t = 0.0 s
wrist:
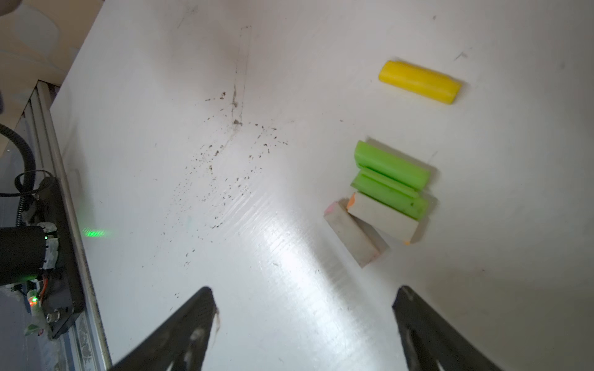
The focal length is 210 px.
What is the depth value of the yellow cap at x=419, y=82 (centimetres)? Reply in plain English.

It's about 11.6 centimetres away.

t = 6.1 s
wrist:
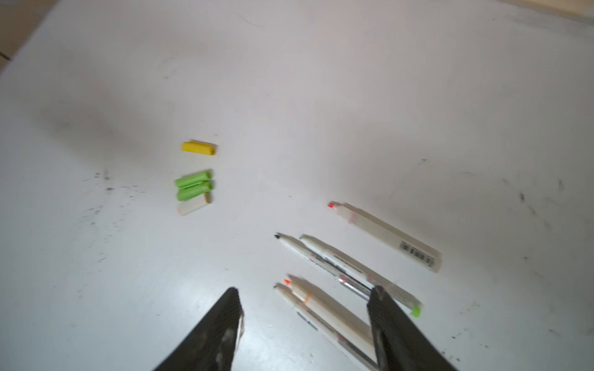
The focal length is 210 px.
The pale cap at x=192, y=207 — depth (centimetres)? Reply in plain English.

25.5 centimetres from the camera.

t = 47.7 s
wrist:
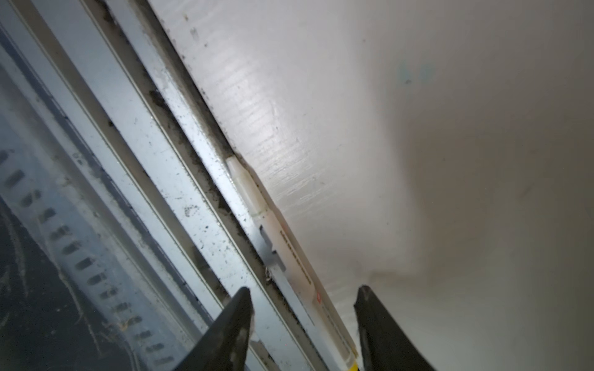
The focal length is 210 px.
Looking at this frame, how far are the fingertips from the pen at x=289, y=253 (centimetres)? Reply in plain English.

1.9 centimetres, roughly.

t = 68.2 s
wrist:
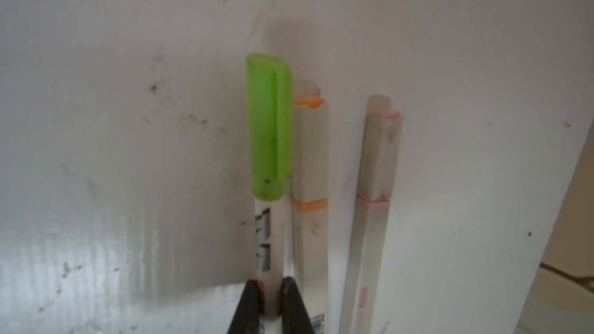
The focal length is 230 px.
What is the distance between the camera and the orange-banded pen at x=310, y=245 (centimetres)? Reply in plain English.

Around 10.0 centimetres.

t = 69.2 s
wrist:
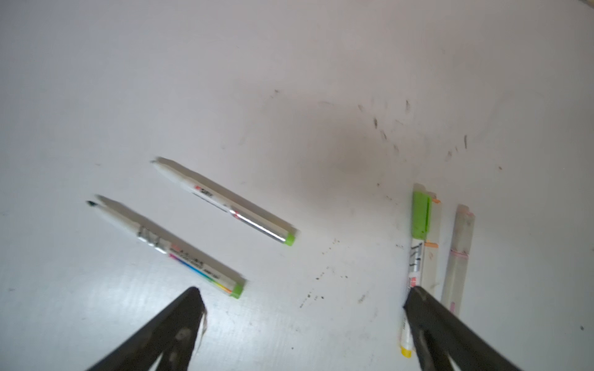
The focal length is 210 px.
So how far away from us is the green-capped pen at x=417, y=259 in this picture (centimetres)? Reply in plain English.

About 19.7 centimetres from the camera.

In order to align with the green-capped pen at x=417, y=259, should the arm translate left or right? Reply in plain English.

I'd say right.

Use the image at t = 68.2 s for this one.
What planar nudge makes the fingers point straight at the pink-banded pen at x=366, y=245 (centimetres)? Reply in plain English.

Slide 4.8 centimetres to the right and 0.2 centimetres up.

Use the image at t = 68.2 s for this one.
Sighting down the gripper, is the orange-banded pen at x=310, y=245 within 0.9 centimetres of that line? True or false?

false

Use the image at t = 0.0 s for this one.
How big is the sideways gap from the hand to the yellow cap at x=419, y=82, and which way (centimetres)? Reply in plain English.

Should be 6.6 centimetres to the right.

